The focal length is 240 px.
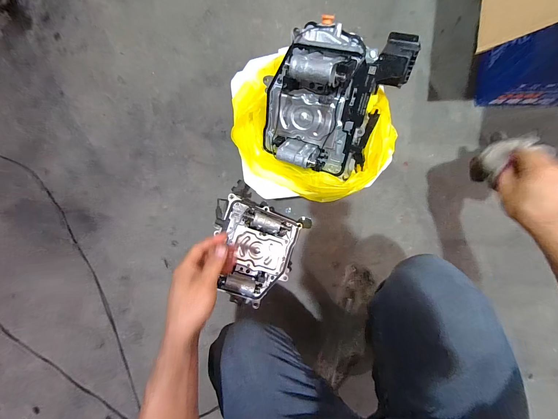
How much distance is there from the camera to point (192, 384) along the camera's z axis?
1.047 ft

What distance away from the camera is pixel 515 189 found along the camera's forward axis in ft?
1.175

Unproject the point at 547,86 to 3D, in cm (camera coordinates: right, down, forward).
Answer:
(57.1, -26.3, 52.0)

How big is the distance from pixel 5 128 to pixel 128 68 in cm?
53.1

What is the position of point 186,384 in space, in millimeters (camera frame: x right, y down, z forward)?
(-116, 220, 307)

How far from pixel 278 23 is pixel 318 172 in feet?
1.772

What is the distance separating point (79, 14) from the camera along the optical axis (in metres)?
0.839

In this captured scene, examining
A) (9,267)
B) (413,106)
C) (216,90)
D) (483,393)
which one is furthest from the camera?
(9,267)

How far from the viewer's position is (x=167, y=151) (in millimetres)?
791

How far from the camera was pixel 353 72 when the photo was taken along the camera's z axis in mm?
381

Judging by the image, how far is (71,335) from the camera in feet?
3.034

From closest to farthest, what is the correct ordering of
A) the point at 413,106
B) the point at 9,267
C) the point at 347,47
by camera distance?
the point at 347,47 < the point at 413,106 < the point at 9,267

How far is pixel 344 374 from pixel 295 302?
0.807 feet

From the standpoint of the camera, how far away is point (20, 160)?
0.903m

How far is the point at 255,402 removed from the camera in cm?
37.8

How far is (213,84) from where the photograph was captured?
76.6cm

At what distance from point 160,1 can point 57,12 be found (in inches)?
15.54

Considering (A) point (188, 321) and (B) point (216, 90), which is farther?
(B) point (216, 90)

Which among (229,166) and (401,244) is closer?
(401,244)

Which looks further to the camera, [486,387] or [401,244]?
[401,244]

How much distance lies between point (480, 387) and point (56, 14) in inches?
57.14

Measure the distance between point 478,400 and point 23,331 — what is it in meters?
1.419

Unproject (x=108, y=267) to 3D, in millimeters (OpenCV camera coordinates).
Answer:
(-583, 198, 834)
